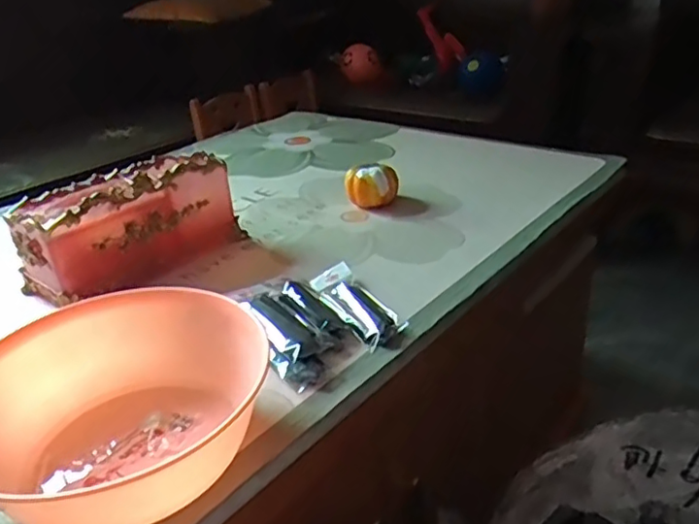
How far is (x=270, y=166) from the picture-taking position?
1.161 metres

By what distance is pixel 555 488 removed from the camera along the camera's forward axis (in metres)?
0.749

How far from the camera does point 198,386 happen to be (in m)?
0.572

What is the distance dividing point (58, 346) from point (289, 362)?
206 millimetres

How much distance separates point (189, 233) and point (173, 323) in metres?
0.265

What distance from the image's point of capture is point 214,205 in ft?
2.706

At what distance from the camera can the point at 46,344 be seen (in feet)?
1.754

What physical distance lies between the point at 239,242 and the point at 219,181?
0.094 m

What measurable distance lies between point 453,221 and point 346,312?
0.256 meters

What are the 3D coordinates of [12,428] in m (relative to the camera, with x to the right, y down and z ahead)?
(-0.275, 0.136, 0.497)

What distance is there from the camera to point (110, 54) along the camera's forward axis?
1873 mm

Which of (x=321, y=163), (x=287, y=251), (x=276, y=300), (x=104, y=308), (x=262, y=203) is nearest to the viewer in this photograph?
(x=104, y=308)

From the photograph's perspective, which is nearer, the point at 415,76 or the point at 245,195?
the point at 245,195

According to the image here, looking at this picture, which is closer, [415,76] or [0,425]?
[0,425]

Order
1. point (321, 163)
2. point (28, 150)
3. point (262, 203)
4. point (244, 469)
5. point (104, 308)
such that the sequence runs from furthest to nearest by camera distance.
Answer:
point (28, 150)
point (321, 163)
point (262, 203)
point (104, 308)
point (244, 469)

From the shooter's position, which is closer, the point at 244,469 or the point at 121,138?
the point at 244,469

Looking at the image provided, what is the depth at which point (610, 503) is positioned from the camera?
2.410ft

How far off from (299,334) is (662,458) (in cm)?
48.5

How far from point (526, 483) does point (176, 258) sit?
1.784 ft

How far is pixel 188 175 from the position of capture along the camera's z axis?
0.783m

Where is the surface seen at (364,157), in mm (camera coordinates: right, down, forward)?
(27, -190, 1106)

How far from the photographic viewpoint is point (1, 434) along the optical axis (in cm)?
48.4

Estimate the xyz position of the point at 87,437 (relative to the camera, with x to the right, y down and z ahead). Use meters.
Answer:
(-0.224, 0.150, 0.522)
